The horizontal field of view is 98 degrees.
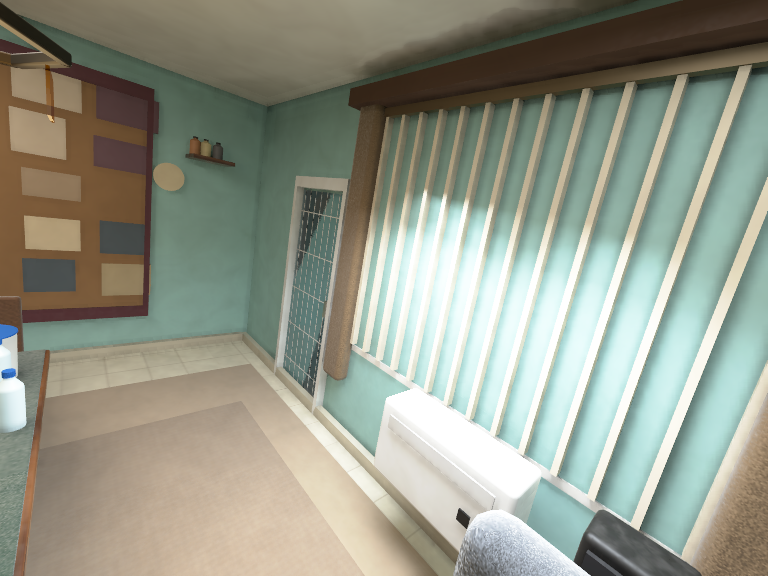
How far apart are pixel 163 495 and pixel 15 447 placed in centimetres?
97.0

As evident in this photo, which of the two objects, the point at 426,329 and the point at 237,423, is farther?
the point at 237,423

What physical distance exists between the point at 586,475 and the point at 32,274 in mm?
4472

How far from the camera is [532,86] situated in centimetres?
162.9

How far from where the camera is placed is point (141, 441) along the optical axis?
2.46 meters

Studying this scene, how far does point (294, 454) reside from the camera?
8.534 ft

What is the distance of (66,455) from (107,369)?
1266 mm

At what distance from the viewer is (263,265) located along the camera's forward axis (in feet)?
13.52

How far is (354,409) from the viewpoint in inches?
110.65

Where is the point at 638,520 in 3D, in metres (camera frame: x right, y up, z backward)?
(1.040, -0.950, -1.353)

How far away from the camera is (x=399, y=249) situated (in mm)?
2343

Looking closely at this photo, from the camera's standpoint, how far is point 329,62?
97.20 inches

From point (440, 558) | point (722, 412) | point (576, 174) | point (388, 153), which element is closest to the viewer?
point (722, 412)

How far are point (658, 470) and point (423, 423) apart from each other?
3.186 ft

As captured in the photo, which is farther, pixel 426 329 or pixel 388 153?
pixel 388 153

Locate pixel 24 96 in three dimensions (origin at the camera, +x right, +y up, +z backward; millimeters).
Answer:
(-2917, 1554, -2688)

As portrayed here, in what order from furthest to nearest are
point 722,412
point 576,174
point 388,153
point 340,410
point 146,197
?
1. point 146,197
2. point 340,410
3. point 388,153
4. point 576,174
5. point 722,412

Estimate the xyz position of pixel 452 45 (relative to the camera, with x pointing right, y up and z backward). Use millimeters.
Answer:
(403, 1427, -1949)

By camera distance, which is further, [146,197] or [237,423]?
[146,197]

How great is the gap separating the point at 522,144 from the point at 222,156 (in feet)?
10.50

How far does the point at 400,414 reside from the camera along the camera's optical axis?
182.2cm

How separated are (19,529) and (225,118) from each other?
12.523 feet

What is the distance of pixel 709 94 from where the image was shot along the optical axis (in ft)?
4.00
